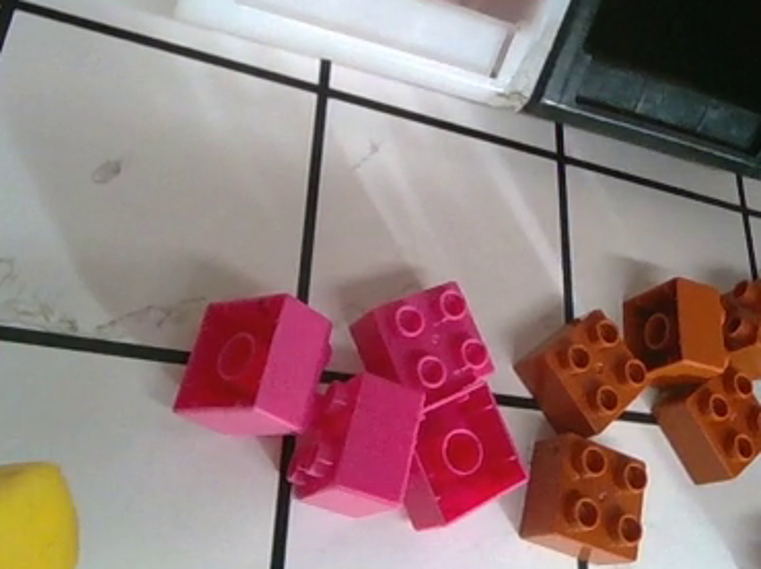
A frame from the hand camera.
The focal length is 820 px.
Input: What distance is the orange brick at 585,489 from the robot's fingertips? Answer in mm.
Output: 169
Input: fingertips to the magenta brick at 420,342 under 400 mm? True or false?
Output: True
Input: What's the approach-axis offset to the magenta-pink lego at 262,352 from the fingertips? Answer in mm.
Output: 100
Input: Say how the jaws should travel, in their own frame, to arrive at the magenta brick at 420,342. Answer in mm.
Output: 14 left, 71 down, 131 forward
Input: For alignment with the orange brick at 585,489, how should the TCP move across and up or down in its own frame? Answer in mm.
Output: 36 right, 116 down
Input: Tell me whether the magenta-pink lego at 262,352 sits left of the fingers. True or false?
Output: True
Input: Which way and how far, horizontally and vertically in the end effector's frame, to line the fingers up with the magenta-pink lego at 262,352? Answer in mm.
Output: 53 left, 52 down
